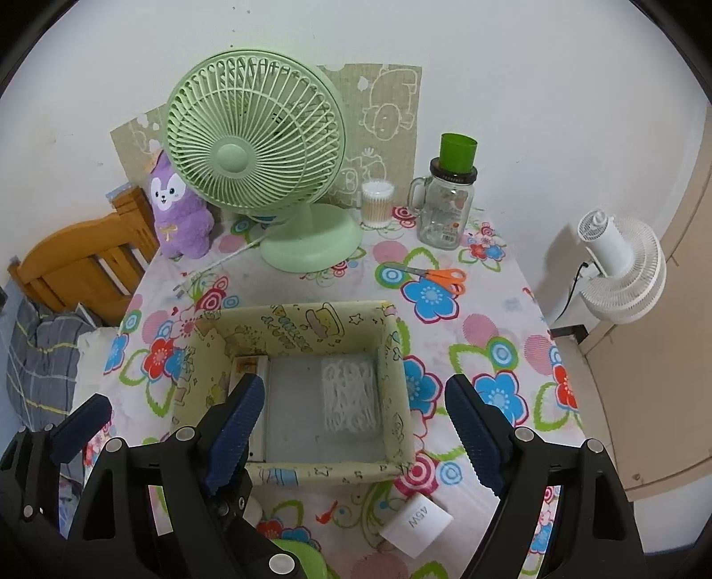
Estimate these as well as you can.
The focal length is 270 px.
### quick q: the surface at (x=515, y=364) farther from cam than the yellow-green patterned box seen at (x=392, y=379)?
yes

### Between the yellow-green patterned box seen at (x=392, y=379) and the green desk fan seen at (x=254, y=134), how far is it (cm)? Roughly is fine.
About 25 centimeters, straight-line.

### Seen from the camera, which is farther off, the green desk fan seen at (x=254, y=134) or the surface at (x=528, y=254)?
The surface at (x=528, y=254), I'd say.

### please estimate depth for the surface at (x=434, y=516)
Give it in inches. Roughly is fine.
Somewhere near 7 inches.

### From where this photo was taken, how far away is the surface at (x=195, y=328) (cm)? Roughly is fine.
I'd estimate 24 centimeters.

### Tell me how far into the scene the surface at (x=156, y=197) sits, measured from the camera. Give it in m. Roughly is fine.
0.37 meters from the camera.

